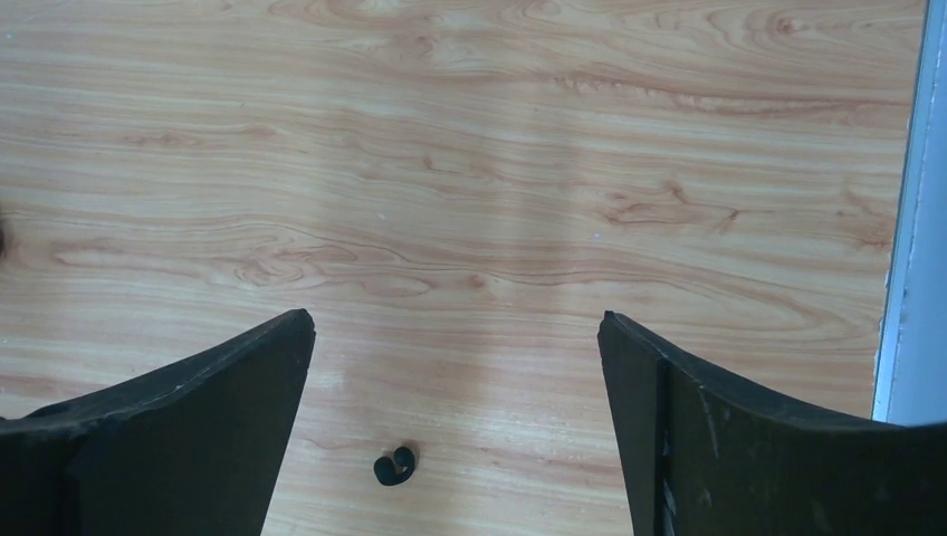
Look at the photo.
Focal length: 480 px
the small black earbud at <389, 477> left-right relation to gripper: left
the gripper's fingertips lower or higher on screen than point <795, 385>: higher
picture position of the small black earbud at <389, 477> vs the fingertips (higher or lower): lower
